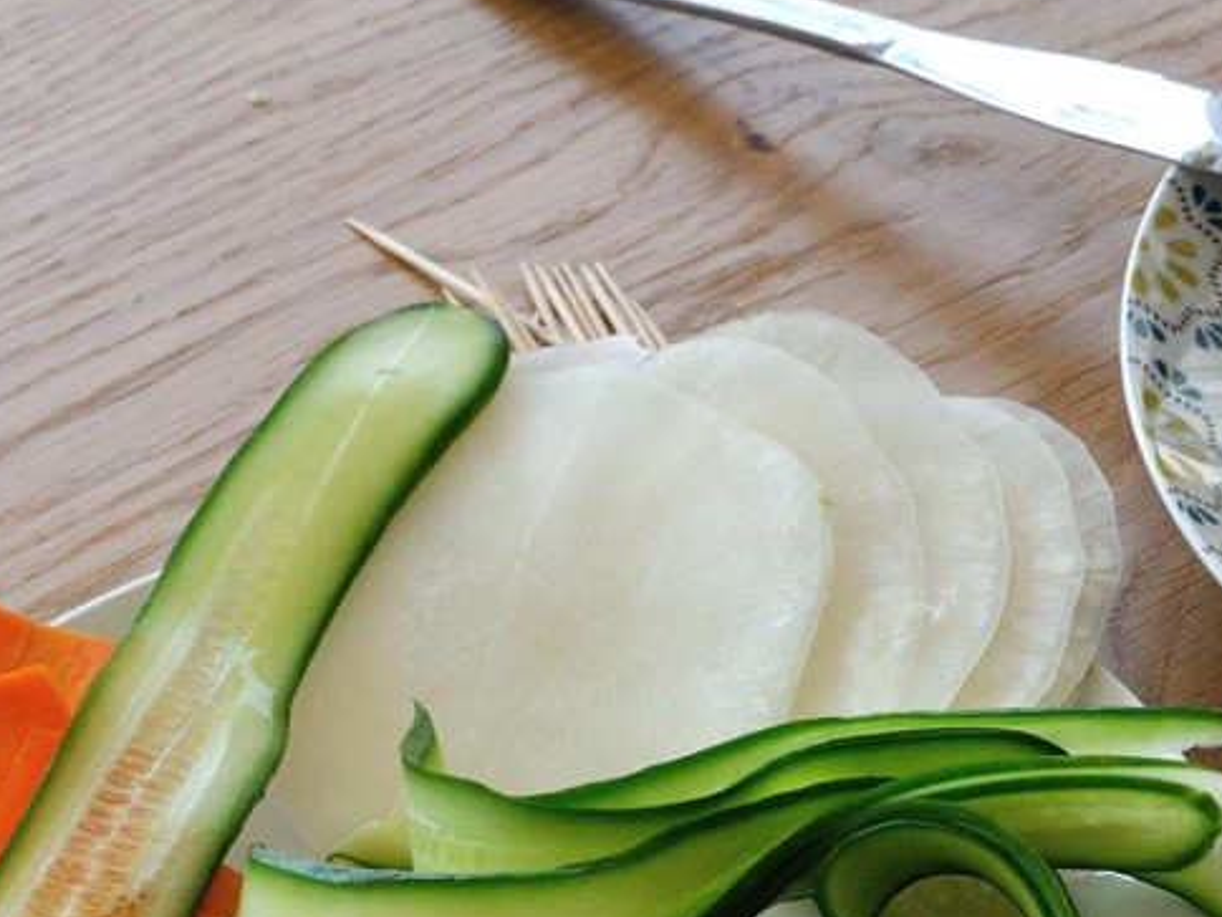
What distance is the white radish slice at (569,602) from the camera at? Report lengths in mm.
About 613 mm.

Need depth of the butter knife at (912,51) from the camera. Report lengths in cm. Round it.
About 81 cm.

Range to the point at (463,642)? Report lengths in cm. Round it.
About 60 cm.

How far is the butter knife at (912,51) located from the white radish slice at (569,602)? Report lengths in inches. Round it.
About 9 in.

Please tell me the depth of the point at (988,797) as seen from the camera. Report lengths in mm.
About 562 mm.

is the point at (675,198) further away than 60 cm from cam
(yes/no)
Yes.

